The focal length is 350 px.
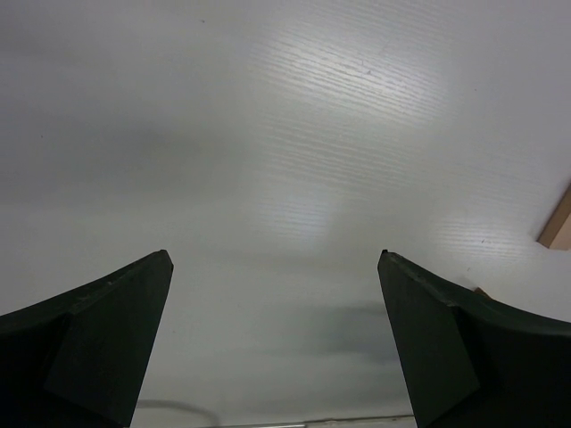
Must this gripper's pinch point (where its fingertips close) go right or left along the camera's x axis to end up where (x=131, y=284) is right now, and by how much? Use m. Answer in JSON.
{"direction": "left", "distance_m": 0.044}

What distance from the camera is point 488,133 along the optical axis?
0.972ft

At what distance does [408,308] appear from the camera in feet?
0.364

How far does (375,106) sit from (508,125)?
127 millimetres

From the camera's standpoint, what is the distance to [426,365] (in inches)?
3.83

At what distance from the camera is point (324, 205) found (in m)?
0.293

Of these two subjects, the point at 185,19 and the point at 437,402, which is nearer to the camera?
the point at 437,402

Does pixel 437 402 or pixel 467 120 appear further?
pixel 467 120

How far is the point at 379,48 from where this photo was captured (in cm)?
24.4

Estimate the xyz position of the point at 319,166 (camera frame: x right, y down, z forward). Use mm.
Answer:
(24, -38, 275)

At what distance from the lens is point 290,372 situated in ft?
1.247

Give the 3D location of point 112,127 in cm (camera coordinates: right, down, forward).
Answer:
(-11.6, -5.8, 22.9)

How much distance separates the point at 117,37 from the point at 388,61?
0.179m

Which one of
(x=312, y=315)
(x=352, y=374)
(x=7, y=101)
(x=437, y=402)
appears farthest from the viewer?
(x=352, y=374)

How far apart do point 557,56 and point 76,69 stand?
0.353m

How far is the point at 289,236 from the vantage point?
0.299 metres

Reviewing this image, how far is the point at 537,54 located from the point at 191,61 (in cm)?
26.5

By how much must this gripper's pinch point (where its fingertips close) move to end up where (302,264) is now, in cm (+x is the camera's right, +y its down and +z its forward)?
(1.9, 2.7, 16.7)

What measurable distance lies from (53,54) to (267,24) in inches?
5.08

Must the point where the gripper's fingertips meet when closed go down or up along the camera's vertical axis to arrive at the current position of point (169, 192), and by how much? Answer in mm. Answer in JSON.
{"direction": "up", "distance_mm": 35}

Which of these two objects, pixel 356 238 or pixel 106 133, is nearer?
pixel 106 133

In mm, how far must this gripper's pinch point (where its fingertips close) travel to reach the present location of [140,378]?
66

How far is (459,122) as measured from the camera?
28.5cm

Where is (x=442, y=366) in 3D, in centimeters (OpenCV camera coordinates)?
(3.9, 3.8, 8.7)

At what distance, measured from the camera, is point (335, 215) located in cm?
30.0

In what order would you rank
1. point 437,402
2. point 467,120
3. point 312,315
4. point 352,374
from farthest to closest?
1. point 352,374
2. point 312,315
3. point 467,120
4. point 437,402

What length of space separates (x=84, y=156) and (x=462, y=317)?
244 millimetres
